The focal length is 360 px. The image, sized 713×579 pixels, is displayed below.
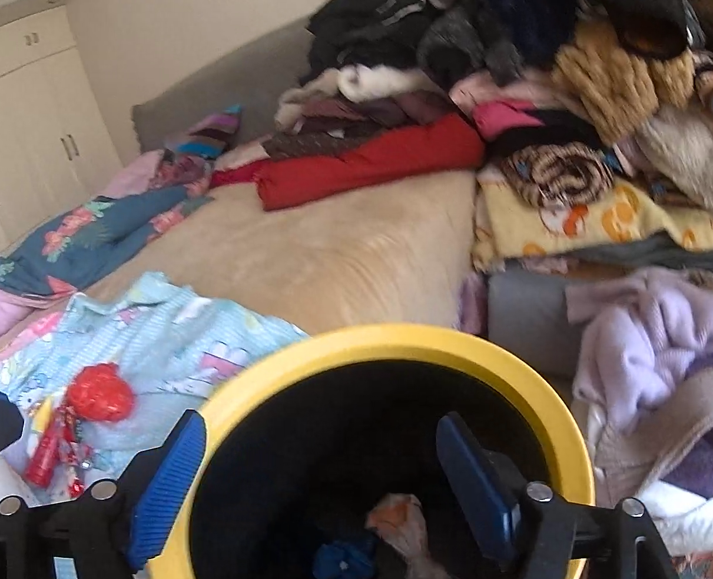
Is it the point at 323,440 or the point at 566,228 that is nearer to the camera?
the point at 323,440

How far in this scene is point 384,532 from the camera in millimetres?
336

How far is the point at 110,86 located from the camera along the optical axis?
205.3 cm

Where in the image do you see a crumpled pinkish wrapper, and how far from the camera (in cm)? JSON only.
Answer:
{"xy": [413, 562], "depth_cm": 30.0}

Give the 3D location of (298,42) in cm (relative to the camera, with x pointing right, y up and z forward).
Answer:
(-21.1, 104.4, 123.9)

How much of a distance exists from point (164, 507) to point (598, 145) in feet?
2.436

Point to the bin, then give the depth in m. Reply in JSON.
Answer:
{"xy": [578, 450], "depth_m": 0.158}

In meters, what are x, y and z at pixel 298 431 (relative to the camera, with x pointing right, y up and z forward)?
(-0.049, -0.122, 0.292)

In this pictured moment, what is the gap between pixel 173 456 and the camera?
0.080 m

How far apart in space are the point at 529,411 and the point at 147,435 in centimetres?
31.7

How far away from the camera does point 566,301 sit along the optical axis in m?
0.603

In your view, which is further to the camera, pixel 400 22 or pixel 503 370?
pixel 400 22

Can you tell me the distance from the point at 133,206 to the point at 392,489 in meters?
1.056

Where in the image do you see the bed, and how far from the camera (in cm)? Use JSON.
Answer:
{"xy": [325, 256], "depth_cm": 50.2}

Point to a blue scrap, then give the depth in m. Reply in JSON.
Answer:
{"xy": [345, 565], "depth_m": 0.319}

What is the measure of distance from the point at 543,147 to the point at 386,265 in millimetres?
390

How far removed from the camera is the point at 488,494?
7.1 centimetres

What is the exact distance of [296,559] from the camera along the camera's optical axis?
0.966ft

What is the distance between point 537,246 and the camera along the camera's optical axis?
626 mm

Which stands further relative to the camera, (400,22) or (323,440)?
(400,22)

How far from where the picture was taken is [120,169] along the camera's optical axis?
2.544 meters
